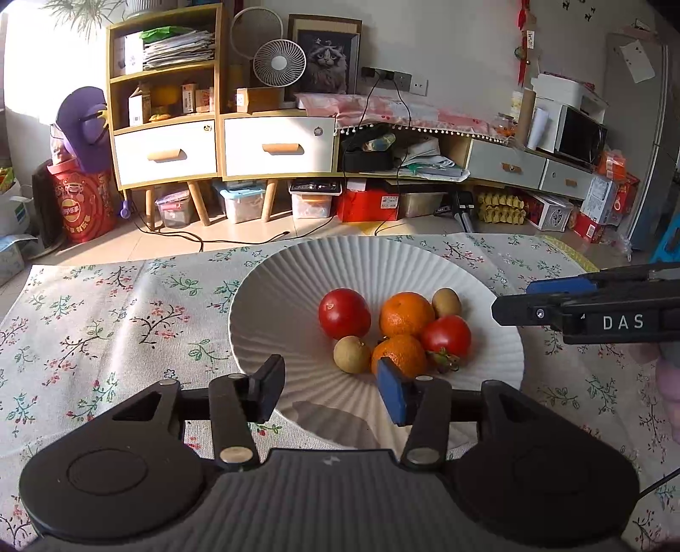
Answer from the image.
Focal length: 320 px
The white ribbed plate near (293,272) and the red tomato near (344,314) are 6.2 centimetres apart.
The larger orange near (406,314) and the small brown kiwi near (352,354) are 5.0 centimetres apart.
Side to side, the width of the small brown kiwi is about 2.4 centimetres.
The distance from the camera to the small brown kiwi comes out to 20.1 centimetres.
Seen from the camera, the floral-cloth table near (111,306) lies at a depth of 25.1 centimetres.
